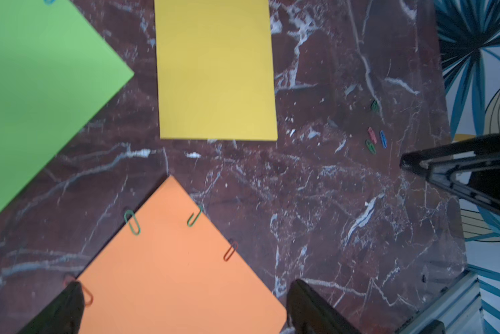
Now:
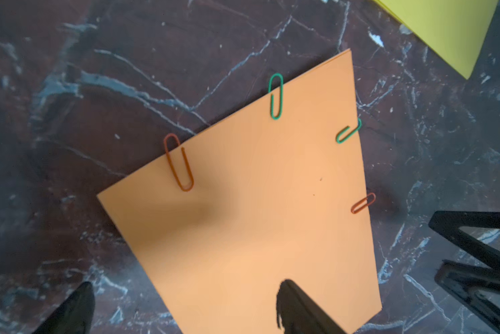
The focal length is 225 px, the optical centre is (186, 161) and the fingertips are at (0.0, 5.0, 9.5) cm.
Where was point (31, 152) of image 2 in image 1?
out of view
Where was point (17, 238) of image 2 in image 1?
out of view
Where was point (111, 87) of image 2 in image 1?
[22, 269]
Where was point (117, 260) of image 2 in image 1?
out of view
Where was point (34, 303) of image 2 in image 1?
out of view
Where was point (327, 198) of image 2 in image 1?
[199, 262]
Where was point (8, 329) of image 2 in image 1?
out of view
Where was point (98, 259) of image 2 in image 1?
out of view
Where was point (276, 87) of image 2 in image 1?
[130, 217]
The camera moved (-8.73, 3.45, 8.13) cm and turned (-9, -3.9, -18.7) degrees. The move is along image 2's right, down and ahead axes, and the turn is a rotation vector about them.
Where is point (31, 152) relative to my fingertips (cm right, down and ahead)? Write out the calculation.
Same point in image 1: out of view, so can't triangulate
Estimated depth ≈ 8.8 cm
Right of the camera = (x - centre x) * depth / focal length = (31 - 186) * 8.8 / 225 = -6.1 cm
Down from the camera = (y - centre y) * depth / focal length = (152 - 161) * 8.8 / 225 = -0.4 cm
Offset = (right, down, depth) - fingertips = (-6.1, -0.4, 8.8) - (0.0, 5.0, 9.5) = (-6.1, -5.4, -0.7) cm
Would closing now pinch that exact spot? no
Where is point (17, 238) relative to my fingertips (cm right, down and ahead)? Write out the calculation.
Same point in image 1: out of view, so can't triangulate
Estimated depth ≈ 9.2 cm
Right of the camera ≈ -6.9 cm
Down from the camera ≈ 2.9 cm
Offset = (right, down, depth) - fingertips = (-6.9, 2.9, 9.2) - (0.0, 5.0, 9.5) = (-6.9, -2.1, -0.3) cm
Would closing now pinch that exact spot? no
